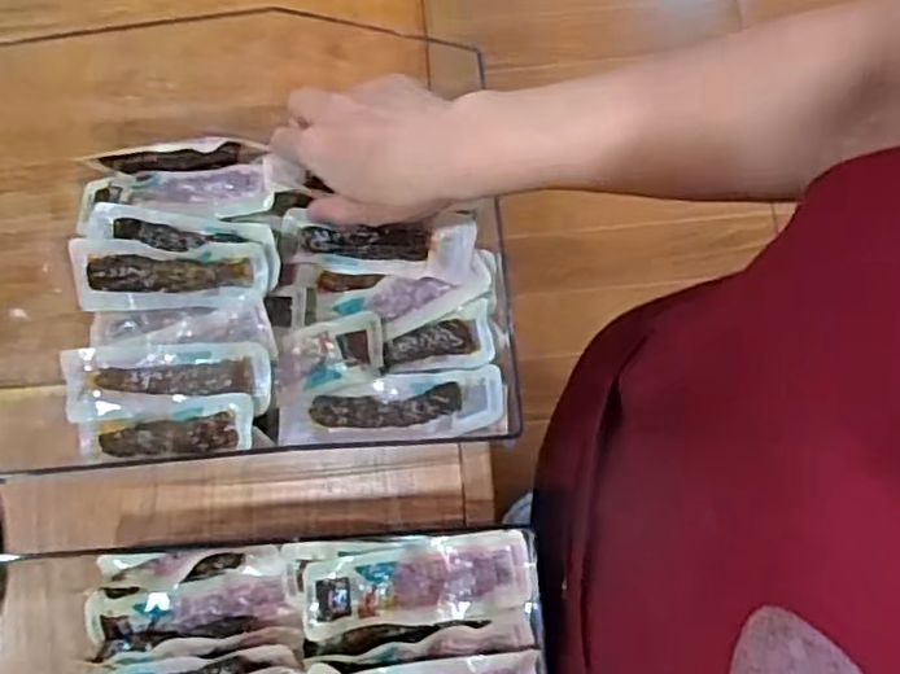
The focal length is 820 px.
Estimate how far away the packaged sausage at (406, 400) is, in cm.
44.5
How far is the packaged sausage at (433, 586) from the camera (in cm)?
43.4
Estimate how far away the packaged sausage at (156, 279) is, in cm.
46.5
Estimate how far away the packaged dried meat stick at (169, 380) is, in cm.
44.8
